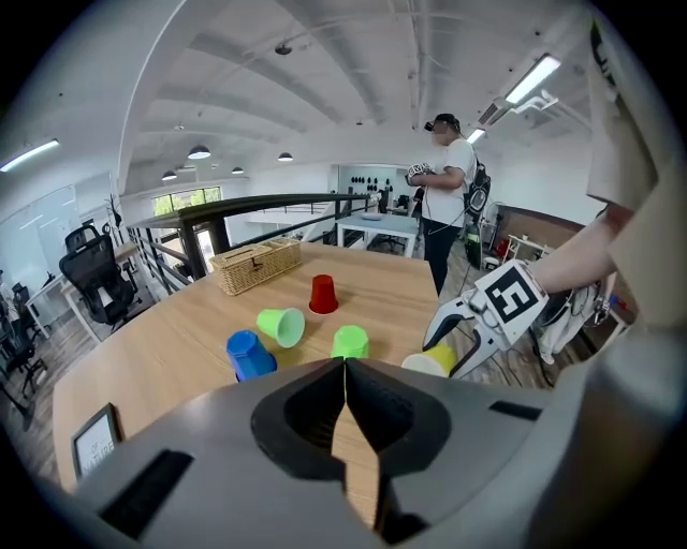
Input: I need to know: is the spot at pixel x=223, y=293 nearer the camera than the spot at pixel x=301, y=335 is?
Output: nope
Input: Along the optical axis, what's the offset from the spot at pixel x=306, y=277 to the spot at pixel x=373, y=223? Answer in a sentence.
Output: Relative to the camera, the spot at pixel x=373, y=223 is deeper than the spot at pixel x=306, y=277 by 1078mm.
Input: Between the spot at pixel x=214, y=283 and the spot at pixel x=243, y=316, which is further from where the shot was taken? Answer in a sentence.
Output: Of the spot at pixel x=243, y=316 and the spot at pixel x=214, y=283, the one with the larger depth is the spot at pixel x=214, y=283.
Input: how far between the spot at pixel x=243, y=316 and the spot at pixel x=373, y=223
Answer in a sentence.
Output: The spot at pixel x=373, y=223 lies at a distance from the spot at pixel x=243, y=316 of about 1537mm.
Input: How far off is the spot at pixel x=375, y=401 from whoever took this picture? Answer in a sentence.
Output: In camera coordinates, the spot at pixel x=375, y=401 has a depth of 72mm.
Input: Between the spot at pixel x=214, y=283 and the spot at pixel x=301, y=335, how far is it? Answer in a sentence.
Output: A straight line from the spot at pixel x=301, y=335 to the spot at pixel x=214, y=283 would be 410mm long.
